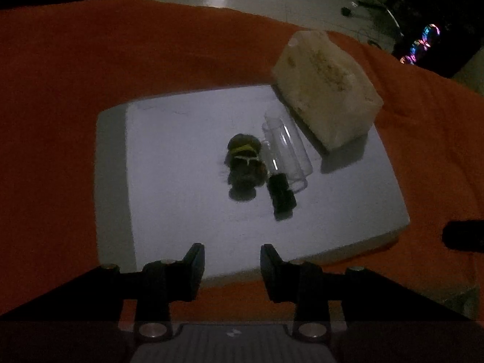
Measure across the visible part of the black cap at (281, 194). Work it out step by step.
Real span ≈ 4.4 cm
Opposite edges: (276, 174), (286, 211)
Apparent span = √((286 − 276)² + (211 − 174)²) = 38 px
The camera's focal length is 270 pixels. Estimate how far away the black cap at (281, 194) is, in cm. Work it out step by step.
Distance from the camera = focal length × real span / apparent span = 270 × 4.4 / 38 = 31.3 cm
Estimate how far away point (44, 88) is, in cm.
33.3
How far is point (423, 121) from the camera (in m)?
0.43
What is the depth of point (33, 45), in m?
0.36
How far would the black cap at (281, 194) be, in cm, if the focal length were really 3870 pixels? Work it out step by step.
Distance from the camera = focal length × real span / apparent span = 3870 × 4.4 / 38 = 448.1 cm
